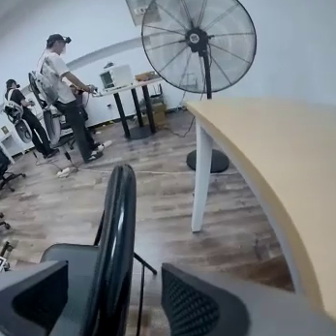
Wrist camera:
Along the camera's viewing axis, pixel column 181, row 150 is 1.851 m out.
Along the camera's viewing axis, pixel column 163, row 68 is 1.142 m out.
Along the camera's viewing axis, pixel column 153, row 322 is 0.505 m out.
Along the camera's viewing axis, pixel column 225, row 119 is 0.402 m out.
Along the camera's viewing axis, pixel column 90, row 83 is 2.595 m out.
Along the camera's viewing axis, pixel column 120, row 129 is 2.764 m out.
